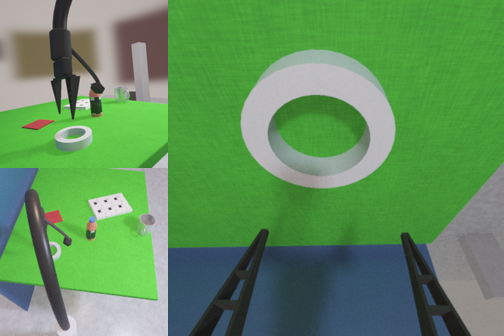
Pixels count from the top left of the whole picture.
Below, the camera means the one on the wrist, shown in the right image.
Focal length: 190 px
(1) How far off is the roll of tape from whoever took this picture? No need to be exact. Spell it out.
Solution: Eleven centimetres.
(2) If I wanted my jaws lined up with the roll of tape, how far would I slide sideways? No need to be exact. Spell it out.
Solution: One centimetre left.
